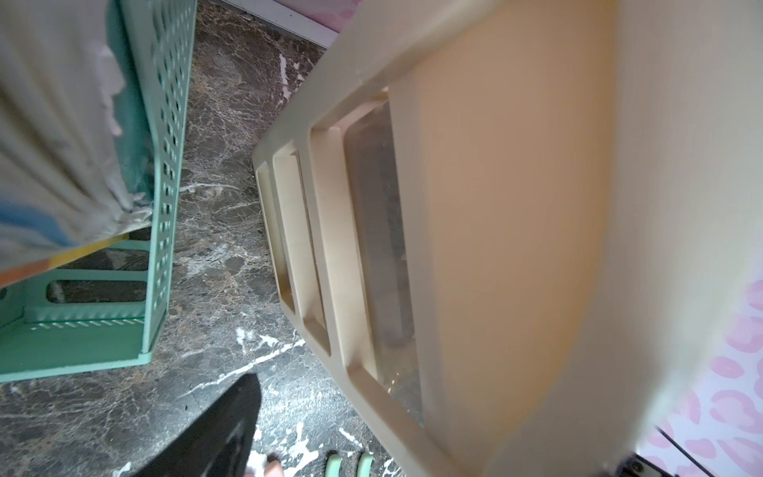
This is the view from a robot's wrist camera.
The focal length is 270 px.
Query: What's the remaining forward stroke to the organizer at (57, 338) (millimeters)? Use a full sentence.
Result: Ignoring sideways offset, the organizer at (57, 338) is ahead of the fingertips along the gripper's axis by 61 millimeters.
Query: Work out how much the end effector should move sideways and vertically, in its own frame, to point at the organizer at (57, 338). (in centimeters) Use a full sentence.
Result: The in-plane displacement from the gripper axis to the organizer at (57, 338) amounts to 20.0 centimeters to the left and 4.1 centimeters down.
